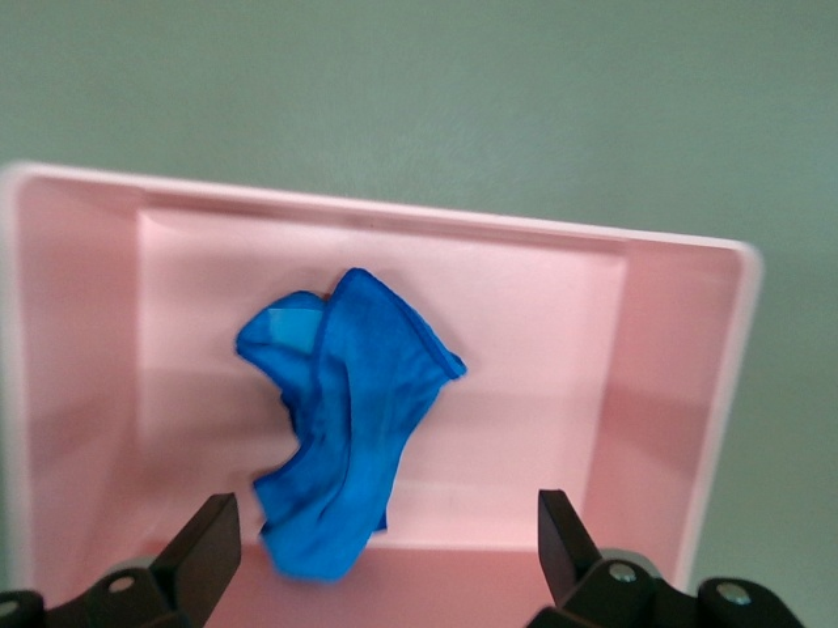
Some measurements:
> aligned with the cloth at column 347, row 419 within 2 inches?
Yes
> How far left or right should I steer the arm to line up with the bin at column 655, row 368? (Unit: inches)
Right: 5.8 inches
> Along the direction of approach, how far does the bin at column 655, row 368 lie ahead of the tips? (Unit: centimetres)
12.9 centimetres
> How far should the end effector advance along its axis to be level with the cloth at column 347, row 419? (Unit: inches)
4.9 inches
